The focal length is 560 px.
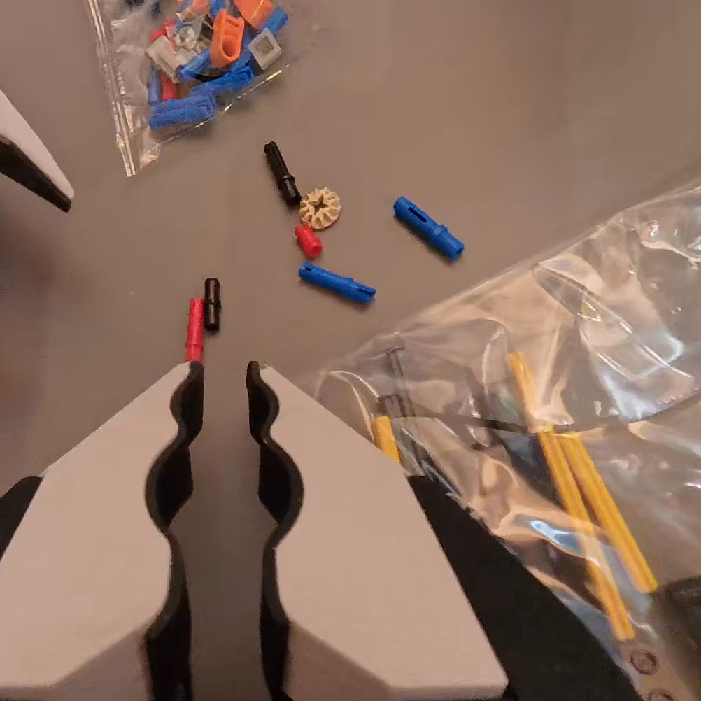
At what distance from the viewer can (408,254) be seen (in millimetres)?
177

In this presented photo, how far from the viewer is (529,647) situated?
0.070m

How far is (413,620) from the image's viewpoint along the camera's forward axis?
0.232ft

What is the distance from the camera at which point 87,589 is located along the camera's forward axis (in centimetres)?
6.5

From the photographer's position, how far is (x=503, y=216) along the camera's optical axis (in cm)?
17.6

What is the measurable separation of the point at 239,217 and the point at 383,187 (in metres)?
0.046

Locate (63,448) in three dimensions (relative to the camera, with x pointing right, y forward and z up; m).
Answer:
(-0.099, 0.175, -0.033)

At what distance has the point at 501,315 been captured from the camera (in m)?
0.166

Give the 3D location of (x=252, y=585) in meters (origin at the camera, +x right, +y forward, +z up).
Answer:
(-0.028, 0.154, -0.068)

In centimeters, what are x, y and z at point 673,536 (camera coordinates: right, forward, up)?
(7.2, 14.5, -4.4)

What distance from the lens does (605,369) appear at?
0.520 feet

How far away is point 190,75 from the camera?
199mm

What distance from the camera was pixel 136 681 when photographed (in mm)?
61
